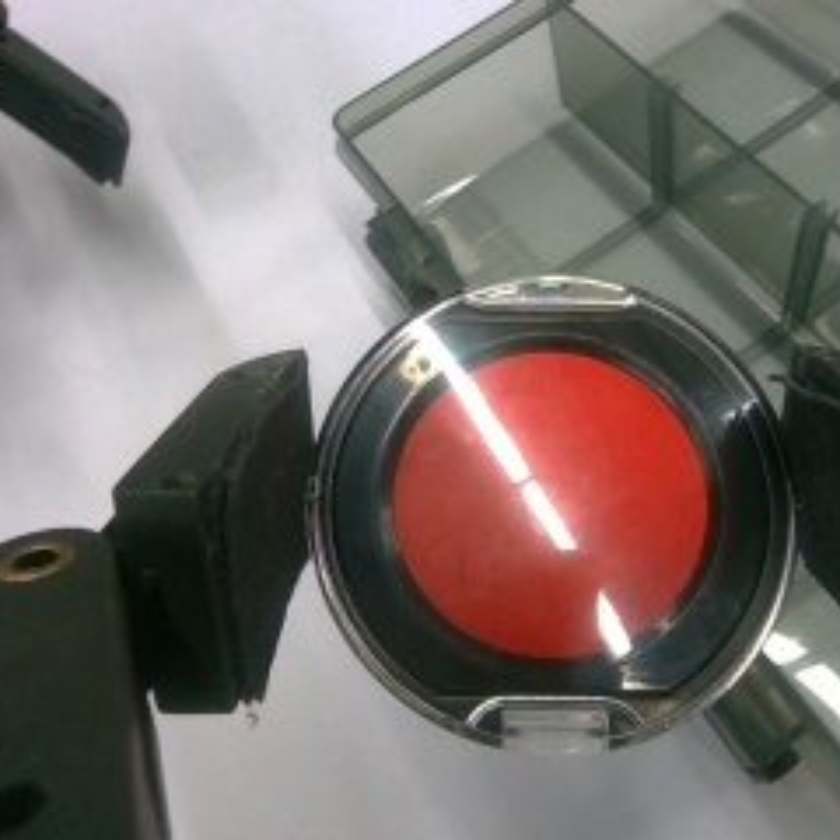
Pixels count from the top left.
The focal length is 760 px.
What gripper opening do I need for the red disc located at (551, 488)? 3.7 centimetres.
